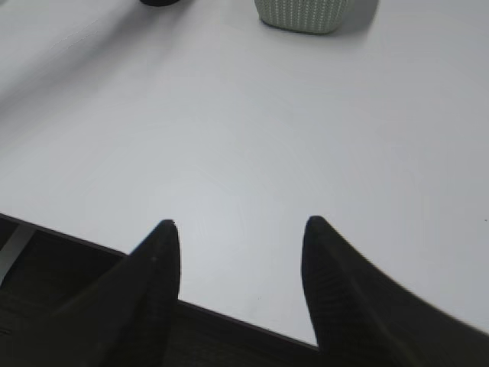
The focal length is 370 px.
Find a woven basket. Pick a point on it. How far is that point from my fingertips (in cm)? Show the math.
Where the fingertips would meet: at (242, 247), depth ~ 12.1 cm
Woven basket: at (319, 17), depth ~ 49.3 cm
Forward = object depth - fingertip depth = 49.3 - 12.1 = 37.2 cm
Right of the fingertips ~ 9.7 cm
Down from the fingertips ~ -22.4 cm
Total distance = sqrt(forward**2 + right**2 + down**2) = sqrt(37.2**2 + 9.7**2 + (-22.4)**2) = 44.5 cm
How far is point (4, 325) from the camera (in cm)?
100.3
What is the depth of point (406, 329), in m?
0.06
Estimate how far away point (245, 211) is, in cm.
37.3
